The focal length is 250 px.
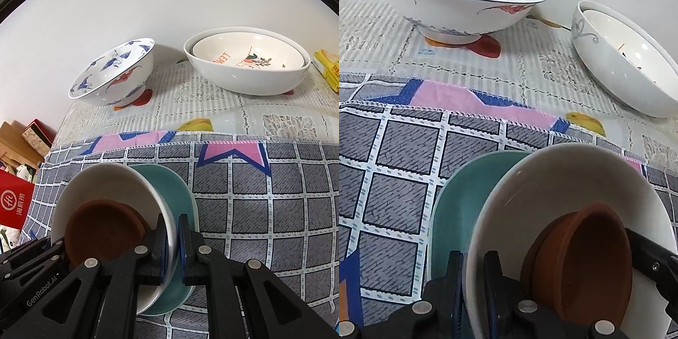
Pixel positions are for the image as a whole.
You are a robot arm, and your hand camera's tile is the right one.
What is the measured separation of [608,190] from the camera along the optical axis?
5.35 inches

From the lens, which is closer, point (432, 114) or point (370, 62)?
point (432, 114)

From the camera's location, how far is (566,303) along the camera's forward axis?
0.118 metres

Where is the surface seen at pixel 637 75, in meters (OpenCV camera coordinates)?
(0.134, -0.098, 0.219)

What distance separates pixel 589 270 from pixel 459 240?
0.072 m

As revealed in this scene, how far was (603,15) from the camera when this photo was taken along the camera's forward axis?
0.308 m

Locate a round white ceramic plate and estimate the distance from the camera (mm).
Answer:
(558, 181), 127 mm

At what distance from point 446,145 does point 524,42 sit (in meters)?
0.197

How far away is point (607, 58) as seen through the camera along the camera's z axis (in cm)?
23.2

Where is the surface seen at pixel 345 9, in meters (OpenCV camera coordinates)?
(-0.195, -0.216, 0.223)

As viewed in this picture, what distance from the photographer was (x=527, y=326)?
0.219ft

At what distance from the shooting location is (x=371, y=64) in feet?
0.628

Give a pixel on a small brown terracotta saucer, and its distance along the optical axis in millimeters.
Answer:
[582,266], 125 millimeters

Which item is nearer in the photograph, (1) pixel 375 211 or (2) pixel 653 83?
(1) pixel 375 211

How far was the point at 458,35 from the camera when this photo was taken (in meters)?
0.221

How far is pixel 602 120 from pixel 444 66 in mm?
167

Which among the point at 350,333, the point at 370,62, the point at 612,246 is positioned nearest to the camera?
the point at 350,333

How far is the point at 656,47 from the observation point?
0.323 m

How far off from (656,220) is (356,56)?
277mm

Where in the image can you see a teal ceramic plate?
[460, 197]
